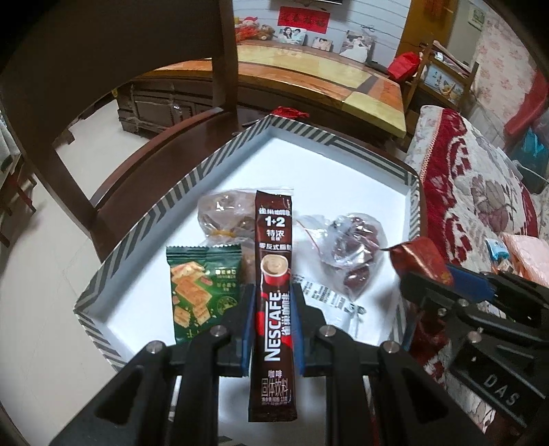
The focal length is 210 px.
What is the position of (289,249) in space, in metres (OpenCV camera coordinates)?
(0.011, 0.008, 0.129)

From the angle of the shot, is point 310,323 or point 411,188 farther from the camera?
point 411,188

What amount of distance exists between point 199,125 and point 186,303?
11.97 inches

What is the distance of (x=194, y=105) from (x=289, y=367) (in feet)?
2.760

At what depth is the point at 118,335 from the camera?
13.0 cm

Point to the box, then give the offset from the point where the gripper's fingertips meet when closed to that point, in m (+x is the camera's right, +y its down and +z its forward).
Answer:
(137, 226), offset (-0.112, -0.043, 0.020)

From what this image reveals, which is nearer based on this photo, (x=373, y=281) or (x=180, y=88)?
(x=373, y=281)

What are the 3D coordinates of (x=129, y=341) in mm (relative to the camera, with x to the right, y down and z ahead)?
(-118, 87, 129)

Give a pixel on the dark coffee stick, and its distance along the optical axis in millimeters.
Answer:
[273, 302], 110 millimeters

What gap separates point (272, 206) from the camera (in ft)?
0.470

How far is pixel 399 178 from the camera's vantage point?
0.236m

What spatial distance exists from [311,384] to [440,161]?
1.608 feet

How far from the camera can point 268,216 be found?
0.139 metres

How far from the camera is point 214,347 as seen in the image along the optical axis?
0.231 ft

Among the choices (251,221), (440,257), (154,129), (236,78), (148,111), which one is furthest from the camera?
(154,129)

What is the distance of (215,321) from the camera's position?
0.128 meters

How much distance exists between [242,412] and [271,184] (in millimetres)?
225

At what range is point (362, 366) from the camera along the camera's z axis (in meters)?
0.063

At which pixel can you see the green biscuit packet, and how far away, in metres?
(201, 292), 0.129 metres

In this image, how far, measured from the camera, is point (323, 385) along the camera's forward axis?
0.128 meters
